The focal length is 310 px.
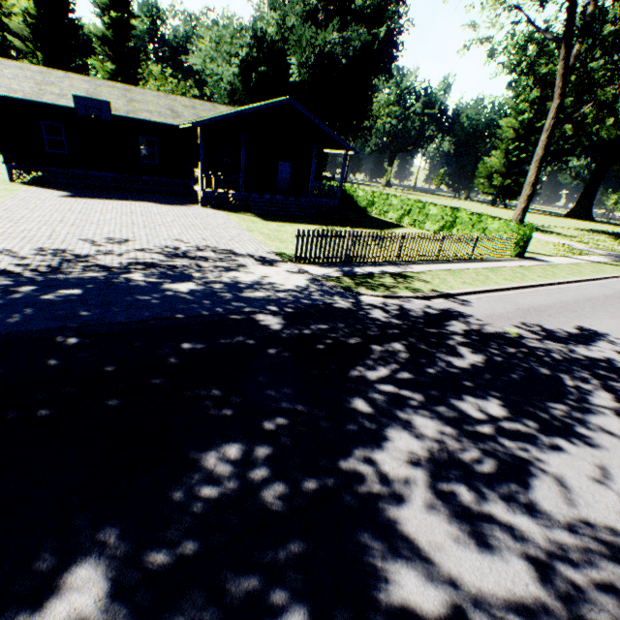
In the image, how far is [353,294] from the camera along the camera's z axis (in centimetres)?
925

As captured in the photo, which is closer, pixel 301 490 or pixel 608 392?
pixel 301 490

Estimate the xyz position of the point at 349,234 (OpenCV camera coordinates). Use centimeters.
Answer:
(149, -285, 1176)

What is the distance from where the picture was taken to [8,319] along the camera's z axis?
19.0ft

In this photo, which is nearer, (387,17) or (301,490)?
(301,490)

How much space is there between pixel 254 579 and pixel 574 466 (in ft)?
15.0

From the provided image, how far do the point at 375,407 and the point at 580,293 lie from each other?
13.2 meters

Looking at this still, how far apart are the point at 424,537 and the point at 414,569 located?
0.36 m

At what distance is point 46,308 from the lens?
6258mm

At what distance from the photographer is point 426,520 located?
3434mm

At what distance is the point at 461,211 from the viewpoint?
1978 cm

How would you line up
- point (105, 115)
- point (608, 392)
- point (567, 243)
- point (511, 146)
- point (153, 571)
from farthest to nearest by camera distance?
point (511, 146) → point (567, 243) → point (105, 115) → point (608, 392) → point (153, 571)

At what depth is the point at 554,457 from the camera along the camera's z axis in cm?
451

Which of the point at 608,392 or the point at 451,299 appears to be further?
the point at 451,299

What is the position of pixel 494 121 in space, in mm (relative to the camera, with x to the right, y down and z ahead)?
(44872, -45814, 75375)

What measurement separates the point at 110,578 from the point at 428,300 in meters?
9.33

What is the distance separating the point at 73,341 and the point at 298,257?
287 inches

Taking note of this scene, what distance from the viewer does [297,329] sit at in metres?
6.89

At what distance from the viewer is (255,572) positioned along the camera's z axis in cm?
281

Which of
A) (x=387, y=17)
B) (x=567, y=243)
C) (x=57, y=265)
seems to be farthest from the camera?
(x=387, y=17)

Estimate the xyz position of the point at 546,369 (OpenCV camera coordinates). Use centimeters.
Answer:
(520, 131, 680)

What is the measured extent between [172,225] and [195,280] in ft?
23.5

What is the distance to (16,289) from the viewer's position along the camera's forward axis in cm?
685
